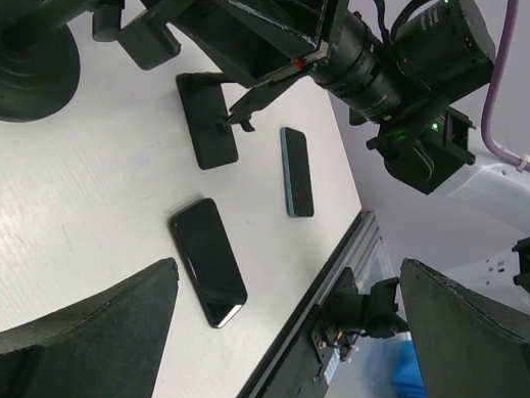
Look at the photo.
Prompt: Is the phone located at [198, 229] right of the gripper or left of it?
(A) right (B) left
Response: B

